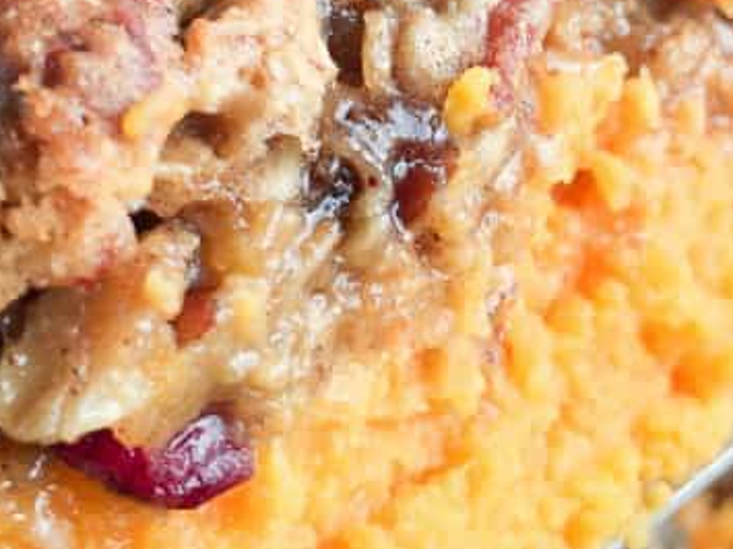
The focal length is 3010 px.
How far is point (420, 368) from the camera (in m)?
0.242
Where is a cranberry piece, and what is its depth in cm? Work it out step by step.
Pixel: (168, 463)
Endpoints: (69, 465), (252, 461)
Apparent size = √((252 - 69)² + (465 - 461)²) = 183 px
Real size ≈ 1.4 cm
Distance = focal length · real size / apparent size = 3010 · 1.4 / 183 = 23.0 cm
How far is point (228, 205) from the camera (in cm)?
23.1
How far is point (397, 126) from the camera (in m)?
0.240
